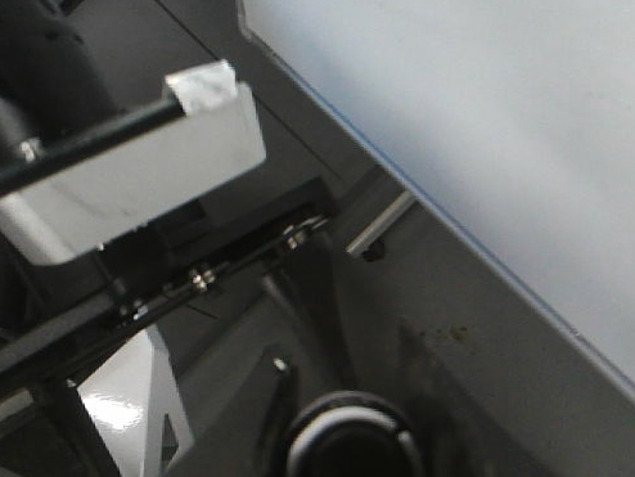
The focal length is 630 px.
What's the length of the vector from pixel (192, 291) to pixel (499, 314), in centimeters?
Roughly 103.4 cm
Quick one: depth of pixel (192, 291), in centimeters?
Roughly 22.6 cm
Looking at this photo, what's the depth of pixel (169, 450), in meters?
Roughly 0.610 m
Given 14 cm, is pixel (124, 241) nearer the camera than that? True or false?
False
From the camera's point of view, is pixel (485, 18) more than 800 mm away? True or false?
False
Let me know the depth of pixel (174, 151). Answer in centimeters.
Roughly 16.7 cm
